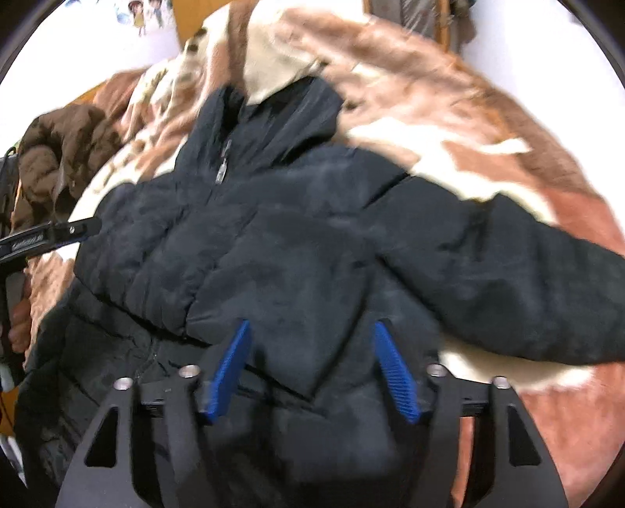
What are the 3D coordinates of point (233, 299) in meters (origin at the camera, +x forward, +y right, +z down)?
(0.171, -0.058, 0.028)

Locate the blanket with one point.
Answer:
(449, 117)

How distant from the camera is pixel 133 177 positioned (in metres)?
0.416

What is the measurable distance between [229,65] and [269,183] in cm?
44.1

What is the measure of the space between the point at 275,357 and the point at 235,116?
41.2cm

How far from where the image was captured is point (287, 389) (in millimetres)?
136

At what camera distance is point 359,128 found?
36.6 cm

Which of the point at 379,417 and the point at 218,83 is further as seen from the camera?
the point at 218,83

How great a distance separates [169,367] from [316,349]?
12.1 centimetres

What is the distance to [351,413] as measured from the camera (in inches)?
4.78

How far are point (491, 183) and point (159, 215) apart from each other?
0.420m

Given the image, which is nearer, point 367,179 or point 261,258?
point 261,258

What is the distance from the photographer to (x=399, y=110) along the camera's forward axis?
1.314 ft

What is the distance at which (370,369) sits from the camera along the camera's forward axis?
13.9cm

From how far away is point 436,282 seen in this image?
0.504 feet

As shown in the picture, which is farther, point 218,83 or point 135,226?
point 218,83

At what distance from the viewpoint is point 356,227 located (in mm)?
206

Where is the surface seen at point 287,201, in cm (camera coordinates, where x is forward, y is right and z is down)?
(23.4, -2.4, -6.0)

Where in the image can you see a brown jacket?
(58, 156)
